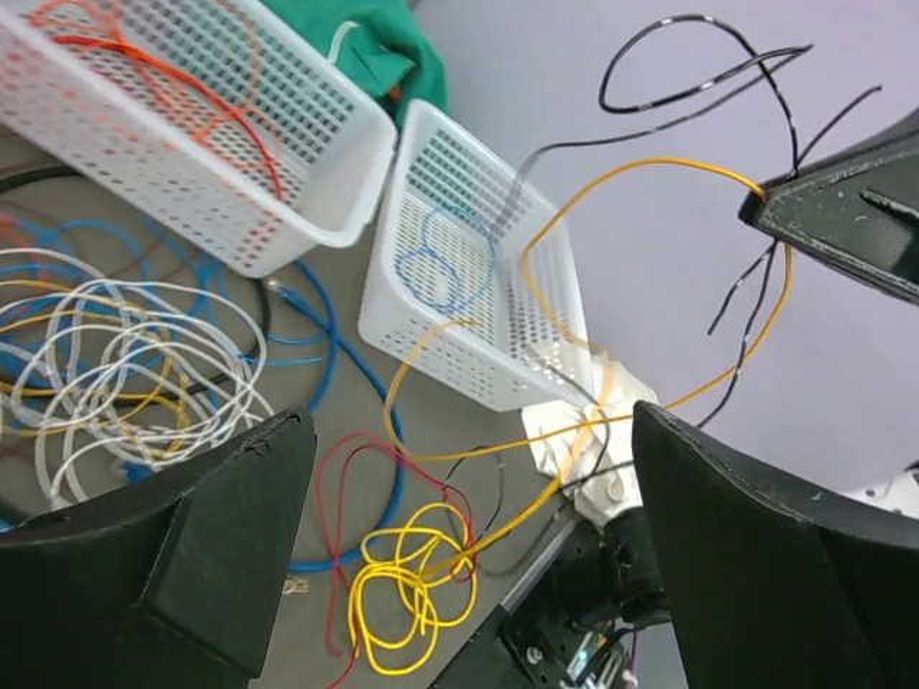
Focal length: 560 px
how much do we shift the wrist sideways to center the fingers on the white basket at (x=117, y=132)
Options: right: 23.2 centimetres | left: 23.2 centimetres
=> left: 23.2 centimetres
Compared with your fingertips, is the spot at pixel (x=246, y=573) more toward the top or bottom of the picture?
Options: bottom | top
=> bottom
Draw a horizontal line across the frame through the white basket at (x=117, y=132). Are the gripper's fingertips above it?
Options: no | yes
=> no
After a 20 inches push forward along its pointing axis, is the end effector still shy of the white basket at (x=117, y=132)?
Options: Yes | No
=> No
